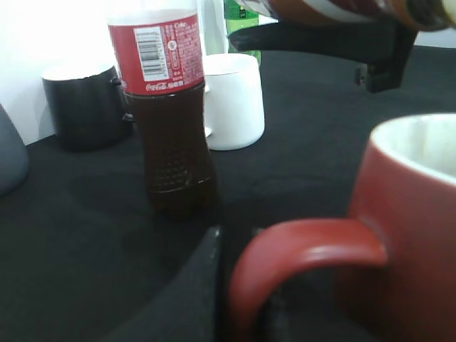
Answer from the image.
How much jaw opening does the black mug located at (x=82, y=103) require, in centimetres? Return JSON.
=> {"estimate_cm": 7.7}
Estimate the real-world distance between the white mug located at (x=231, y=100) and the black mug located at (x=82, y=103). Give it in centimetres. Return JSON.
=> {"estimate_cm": 16.5}
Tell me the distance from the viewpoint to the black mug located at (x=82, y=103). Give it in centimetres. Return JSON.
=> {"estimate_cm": 38.3}
